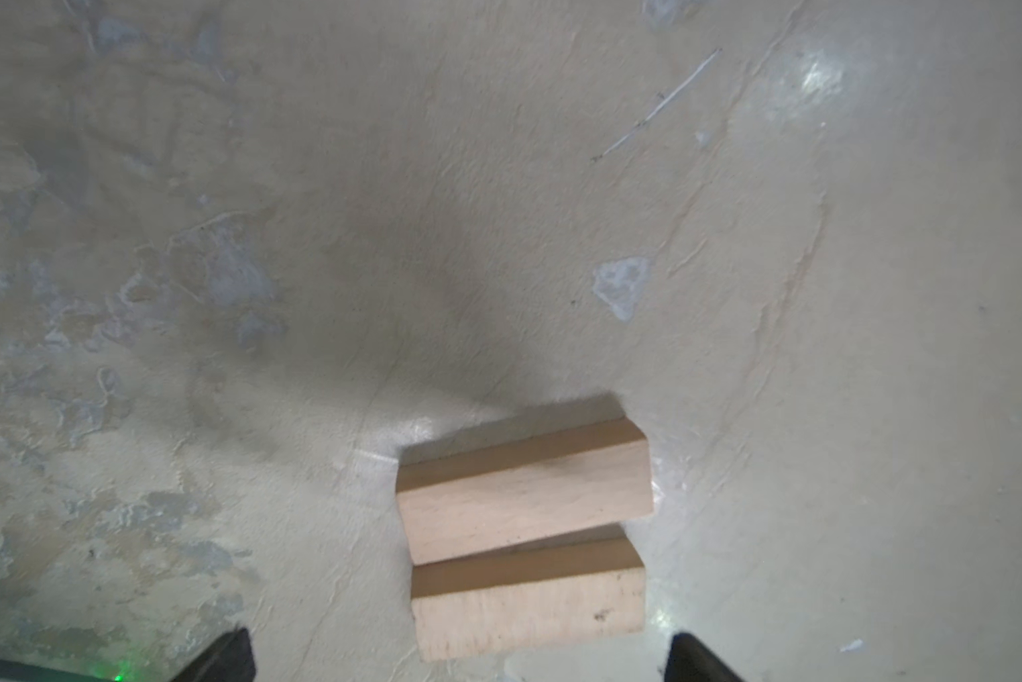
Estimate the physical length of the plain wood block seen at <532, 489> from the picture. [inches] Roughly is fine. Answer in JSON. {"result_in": 3}
